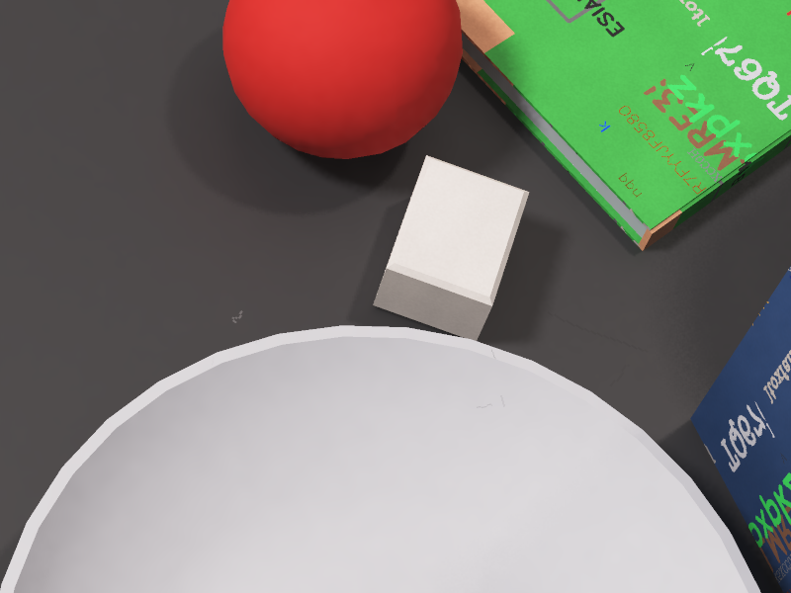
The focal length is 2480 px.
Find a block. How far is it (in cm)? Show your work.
Position in the image: (451, 249)
Edge pixels: (400, 230), (504, 267)
Apparent size = sqrt((504 - 400)**2 + (267 - 230)**2) = 110 px
Real size ~ 2.8 cm
Depth = focal length * real size / apparent size = 2480 * 2.8 / 110 = 63.1 cm
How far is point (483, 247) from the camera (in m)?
0.63
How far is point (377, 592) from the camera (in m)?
0.60
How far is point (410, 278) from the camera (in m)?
0.63
